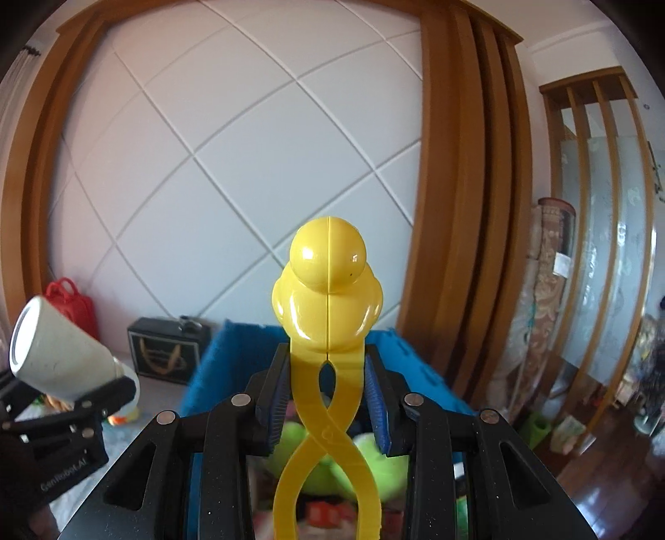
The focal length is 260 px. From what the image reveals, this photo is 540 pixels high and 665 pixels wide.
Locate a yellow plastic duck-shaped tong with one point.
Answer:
(328, 291)

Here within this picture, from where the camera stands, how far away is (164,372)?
645 mm

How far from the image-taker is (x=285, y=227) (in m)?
0.75

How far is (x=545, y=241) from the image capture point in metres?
0.77

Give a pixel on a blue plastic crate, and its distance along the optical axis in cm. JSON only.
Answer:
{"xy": [216, 370], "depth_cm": 37.0}

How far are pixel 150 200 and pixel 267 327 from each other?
57.9 centimetres

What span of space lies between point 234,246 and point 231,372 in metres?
0.40

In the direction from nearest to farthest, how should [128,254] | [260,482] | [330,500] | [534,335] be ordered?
[330,500], [260,482], [128,254], [534,335]

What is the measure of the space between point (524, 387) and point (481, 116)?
3.651ft

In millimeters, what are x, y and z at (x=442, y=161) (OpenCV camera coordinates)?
(343, -367, 654)

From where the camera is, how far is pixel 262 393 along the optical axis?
80 millimetres

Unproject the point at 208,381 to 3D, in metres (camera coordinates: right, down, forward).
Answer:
(-0.171, 0.139, 0.319)

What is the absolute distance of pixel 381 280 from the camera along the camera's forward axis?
0.83 metres

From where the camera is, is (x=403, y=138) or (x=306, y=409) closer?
(x=306, y=409)

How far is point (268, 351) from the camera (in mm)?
560

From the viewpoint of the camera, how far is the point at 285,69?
0.61 metres

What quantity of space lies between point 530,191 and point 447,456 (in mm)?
1027

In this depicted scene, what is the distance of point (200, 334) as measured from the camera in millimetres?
679

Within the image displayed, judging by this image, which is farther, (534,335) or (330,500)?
(534,335)
